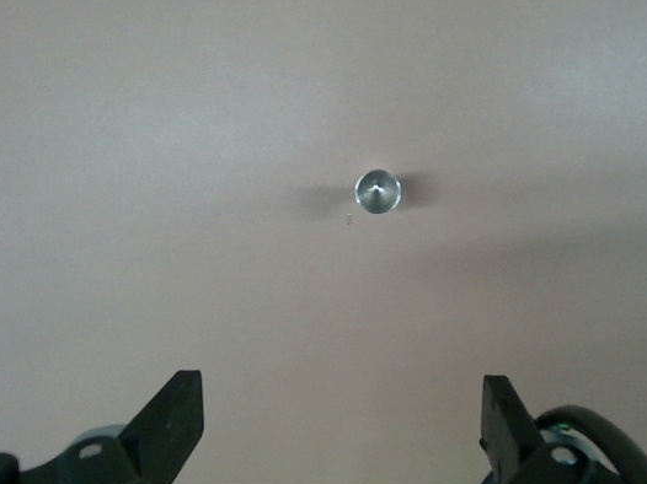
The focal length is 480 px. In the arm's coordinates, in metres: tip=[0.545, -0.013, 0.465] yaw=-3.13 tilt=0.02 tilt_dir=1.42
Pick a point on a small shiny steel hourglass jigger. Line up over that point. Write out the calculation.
Small shiny steel hourglass jigger: pixel (378, 193)
Where the gripper would land: (366, 228)
Offset right in the picture: about 0.016 m
Offset up in the picture: about 0.052 m
Picture right, in the arm's axes = (cos(yaw), sin(yaw)) = (cos(-3.13), sin(-3.13)) = (-1.000, -0.012)
Picture up, in the arm's axes = (-sin(yaw), cos(yaw)) = (0.012, -1.000)
Move = offset right * picture right + offset up * picture up = 0.016 * (-1.000, -0.012) + 0.052 * (0.012, -1.000) = (-0.015, -0.052) m
New position = tip + move = (0.545, -0.013) + (-0.015, -0.052) = (0.530, -0.065) m
Distance to move = sqrt((-0.015)^2 + (-0.052)^2) = 0.054 m
Already lined up (within 0.02 m)? 0.054 >= 0.02, so no
